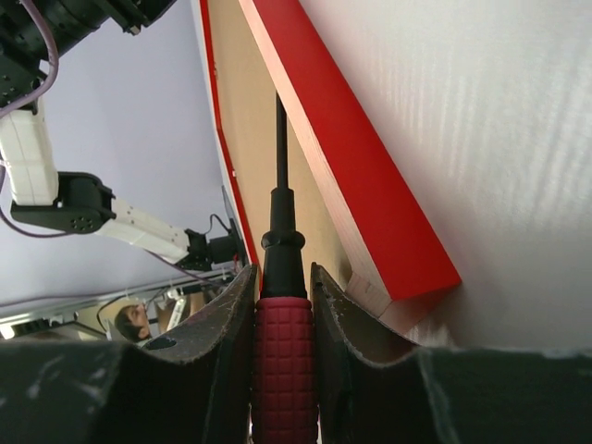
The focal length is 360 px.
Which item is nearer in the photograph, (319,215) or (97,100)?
(319,215)

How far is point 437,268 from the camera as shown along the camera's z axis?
89 mm

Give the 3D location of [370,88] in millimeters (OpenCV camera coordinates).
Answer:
(23, -42, 111)

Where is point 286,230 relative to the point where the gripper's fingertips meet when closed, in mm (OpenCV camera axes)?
(0, -18, -18)

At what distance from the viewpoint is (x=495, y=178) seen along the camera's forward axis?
0.232ft

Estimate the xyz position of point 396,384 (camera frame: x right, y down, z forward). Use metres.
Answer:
(0.012, 0.019, 0.044)

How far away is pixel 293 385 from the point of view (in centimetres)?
10.1

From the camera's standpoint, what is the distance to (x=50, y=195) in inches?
21.39

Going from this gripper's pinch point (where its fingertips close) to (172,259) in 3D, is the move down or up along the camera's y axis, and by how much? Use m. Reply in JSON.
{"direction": "down", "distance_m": 0.054}

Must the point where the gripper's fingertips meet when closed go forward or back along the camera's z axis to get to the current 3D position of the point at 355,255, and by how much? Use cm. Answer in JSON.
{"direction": "back", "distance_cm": 5.0}

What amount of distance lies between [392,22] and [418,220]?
0.170 feet

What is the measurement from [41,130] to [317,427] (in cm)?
52.9

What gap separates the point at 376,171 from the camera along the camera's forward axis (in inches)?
4.11

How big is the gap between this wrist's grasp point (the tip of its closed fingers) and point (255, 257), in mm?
292

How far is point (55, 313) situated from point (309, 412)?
1.257 meters

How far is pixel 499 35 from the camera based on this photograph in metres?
0.063

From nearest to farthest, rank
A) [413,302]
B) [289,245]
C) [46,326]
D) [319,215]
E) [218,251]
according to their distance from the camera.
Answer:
[413,302], [289,245], [319,215], [218,251], [46,326]

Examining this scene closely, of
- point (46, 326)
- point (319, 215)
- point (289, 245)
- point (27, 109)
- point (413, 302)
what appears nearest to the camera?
point (413, 302)

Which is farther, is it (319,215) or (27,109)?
(27,109)

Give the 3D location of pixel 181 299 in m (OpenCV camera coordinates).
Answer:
(-0.373, 0.242, 1.183)

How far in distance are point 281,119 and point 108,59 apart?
948 millimetres

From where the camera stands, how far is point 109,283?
1150mm

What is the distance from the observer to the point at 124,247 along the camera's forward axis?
1.115 meters

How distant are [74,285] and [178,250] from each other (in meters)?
0.586

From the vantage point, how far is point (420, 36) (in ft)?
0.274

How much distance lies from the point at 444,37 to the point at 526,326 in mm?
62

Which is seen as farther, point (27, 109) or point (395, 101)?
point (27, 109)
